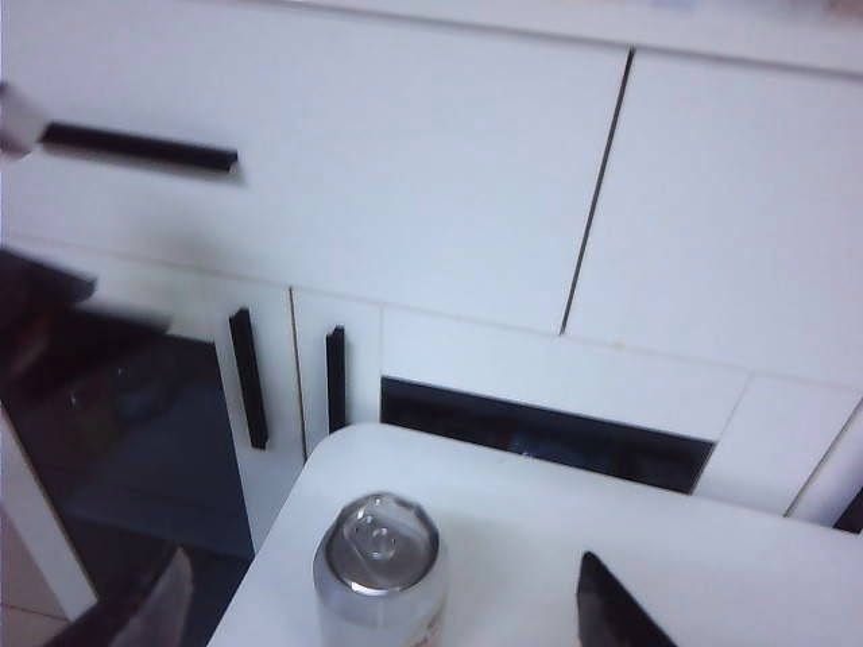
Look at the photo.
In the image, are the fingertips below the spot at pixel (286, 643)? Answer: no
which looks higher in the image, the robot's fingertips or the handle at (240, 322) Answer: the handle at (240, 322)
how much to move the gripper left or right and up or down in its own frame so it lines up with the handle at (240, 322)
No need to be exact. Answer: 15 centimetres left; 16 centimetres down
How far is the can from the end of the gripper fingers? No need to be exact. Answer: 19 centimetres
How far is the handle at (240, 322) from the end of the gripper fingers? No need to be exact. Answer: 40 centimetres
